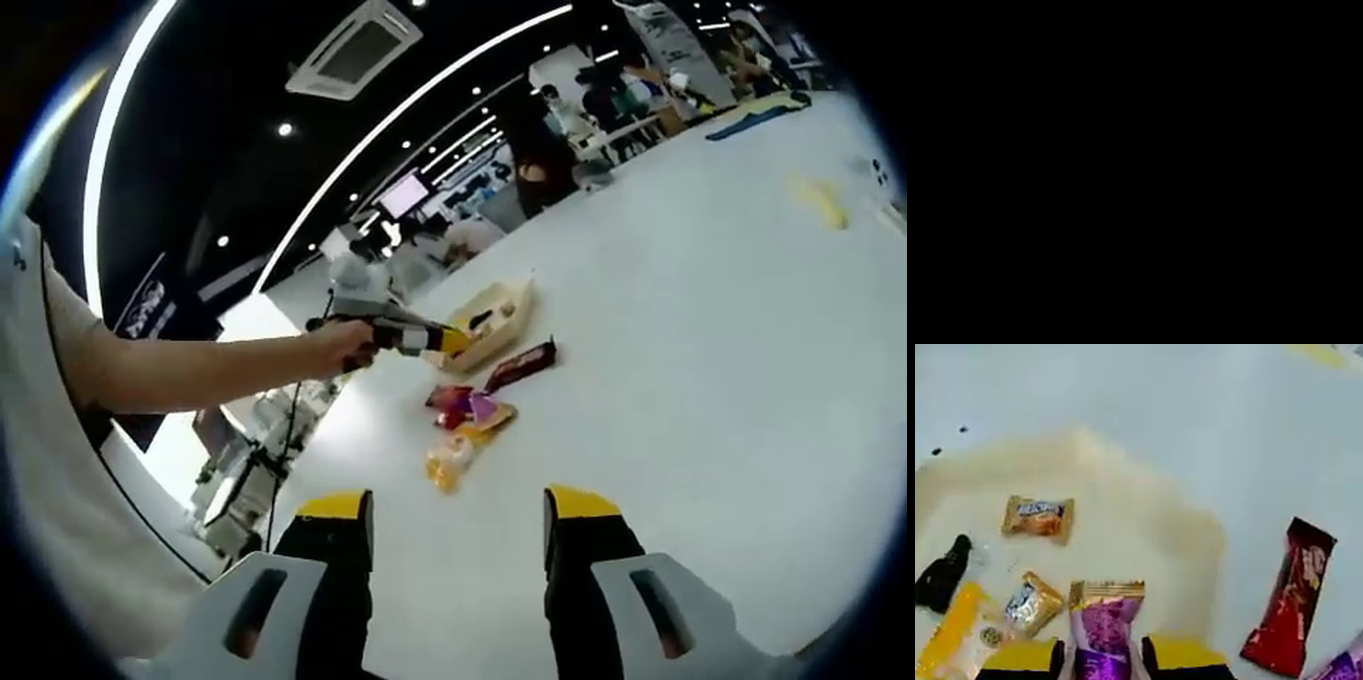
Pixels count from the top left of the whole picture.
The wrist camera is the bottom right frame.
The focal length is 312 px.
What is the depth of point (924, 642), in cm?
13.7
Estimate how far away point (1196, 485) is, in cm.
20.9
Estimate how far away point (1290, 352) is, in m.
0.37
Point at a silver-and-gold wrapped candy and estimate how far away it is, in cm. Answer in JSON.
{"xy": [1033, 604], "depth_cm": 14.9}
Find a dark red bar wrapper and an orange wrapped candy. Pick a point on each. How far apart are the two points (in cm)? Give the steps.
Dark red bar wrapper: at (1289, 597), depth ~ 13.9 cm
Orange wrapped candy: at (1040, 519), depth ~ 18.3 cm
Offset across the image ~ 14.4 cm
Depth offset = 18.3 - 13.9 = 4.4 cm
Straight-line distance = sqrt(offset across the image**2 + depth offset**2) = sqrt(14.4**2 + 4.4**2) = 15.1 cm
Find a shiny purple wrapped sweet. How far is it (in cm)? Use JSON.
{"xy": [1102, 670], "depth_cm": 9.7}
